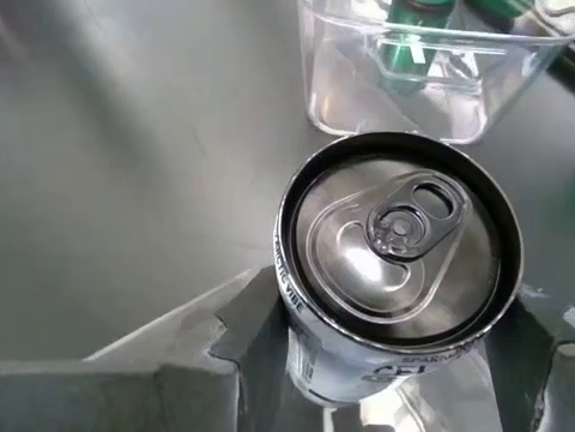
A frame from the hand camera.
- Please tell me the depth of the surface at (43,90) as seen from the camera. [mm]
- 334 millimeters.
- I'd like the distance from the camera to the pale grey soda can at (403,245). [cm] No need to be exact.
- 8 centimeters.
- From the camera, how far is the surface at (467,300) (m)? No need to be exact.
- 0.08 meters.
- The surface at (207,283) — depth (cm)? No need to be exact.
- 25 centimeters.
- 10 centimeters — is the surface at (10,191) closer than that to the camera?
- No.
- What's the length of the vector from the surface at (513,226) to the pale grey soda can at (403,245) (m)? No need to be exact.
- 0.03 meters.
